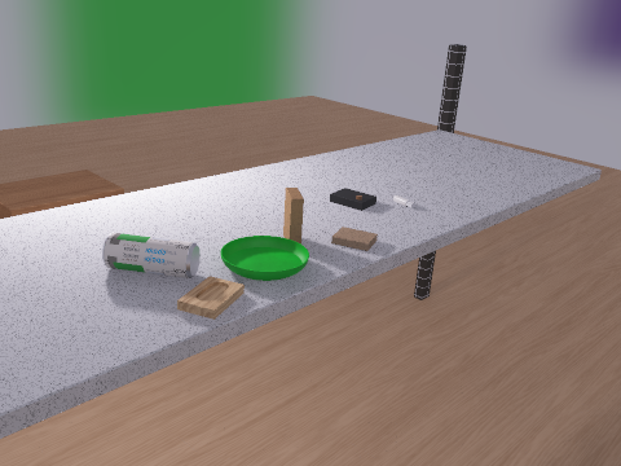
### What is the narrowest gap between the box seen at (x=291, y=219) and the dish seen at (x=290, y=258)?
11 mm

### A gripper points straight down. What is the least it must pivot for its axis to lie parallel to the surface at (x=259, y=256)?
90 deg

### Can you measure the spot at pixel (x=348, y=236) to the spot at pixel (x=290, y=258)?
131 mm

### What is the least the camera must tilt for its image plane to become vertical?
22 deg

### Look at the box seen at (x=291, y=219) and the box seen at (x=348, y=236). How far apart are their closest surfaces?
57 mm

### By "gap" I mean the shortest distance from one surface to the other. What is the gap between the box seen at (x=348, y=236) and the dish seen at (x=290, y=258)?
81 mm

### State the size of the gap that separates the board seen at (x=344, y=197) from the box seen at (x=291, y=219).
195 mm

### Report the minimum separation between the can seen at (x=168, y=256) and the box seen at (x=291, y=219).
167 mm

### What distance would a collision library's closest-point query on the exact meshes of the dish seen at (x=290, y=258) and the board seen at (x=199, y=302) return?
29 mm

